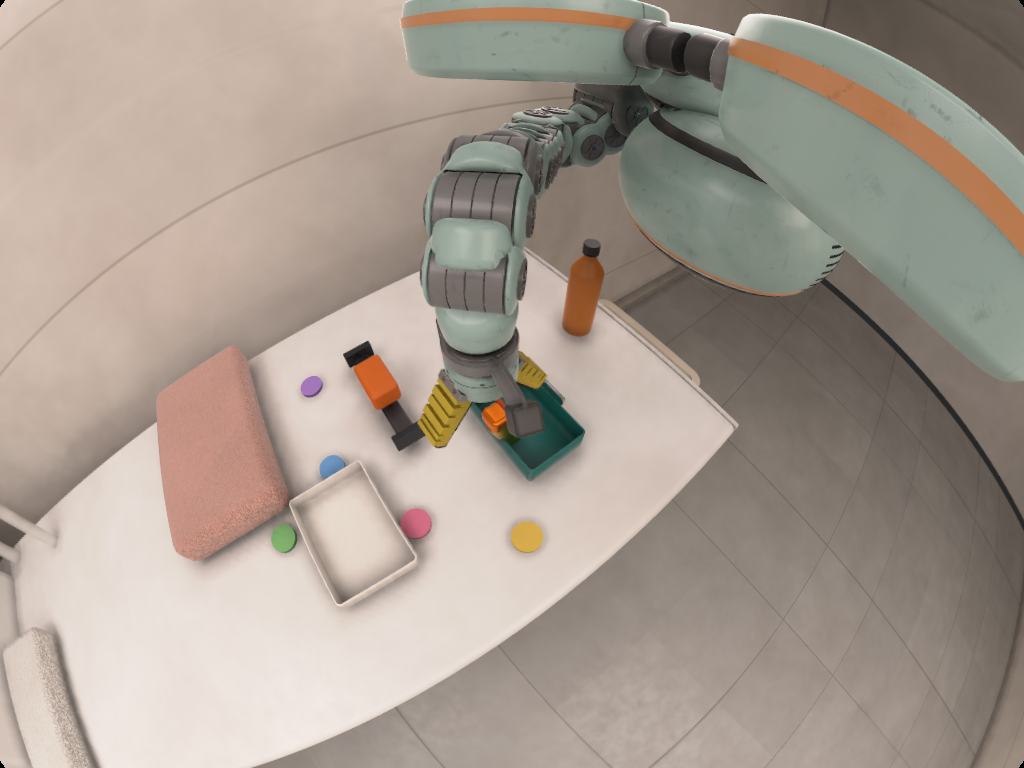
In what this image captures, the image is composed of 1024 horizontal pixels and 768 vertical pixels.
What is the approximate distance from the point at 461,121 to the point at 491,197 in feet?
2.738

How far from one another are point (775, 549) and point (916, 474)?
57.48 inches

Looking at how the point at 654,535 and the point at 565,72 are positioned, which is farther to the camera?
the point at 654,535

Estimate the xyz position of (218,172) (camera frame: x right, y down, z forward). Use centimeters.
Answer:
(-61.3, -44.1, 54.7)

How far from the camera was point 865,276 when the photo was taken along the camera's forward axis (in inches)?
84.70

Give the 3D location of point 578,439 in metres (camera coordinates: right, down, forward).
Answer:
(0.110, 0.092, 0.621)

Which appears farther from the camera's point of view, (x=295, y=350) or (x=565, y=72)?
(x=295, y=350)

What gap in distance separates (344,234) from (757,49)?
978 millimetres

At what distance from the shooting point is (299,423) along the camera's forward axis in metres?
0.675

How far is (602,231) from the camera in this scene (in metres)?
1.556

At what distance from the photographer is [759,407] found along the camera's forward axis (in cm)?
172.3

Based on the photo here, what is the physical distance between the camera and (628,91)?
0.424 metres

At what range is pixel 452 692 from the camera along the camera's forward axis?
3.329ft

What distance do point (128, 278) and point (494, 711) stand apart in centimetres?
163.7

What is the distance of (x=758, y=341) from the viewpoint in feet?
6.571

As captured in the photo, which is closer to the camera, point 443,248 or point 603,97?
point 443,248

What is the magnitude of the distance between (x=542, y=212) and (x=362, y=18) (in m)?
0.889

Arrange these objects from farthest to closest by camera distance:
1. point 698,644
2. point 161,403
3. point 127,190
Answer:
1. point 698,644
2. point 161,403
3. point 127,190

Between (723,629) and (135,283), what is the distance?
2.123 meters

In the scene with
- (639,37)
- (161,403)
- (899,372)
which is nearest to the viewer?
(639,37)

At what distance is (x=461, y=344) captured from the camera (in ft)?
0.962

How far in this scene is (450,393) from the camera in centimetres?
35.3

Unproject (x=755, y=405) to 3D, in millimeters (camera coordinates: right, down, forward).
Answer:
(1277, 113, 1730)
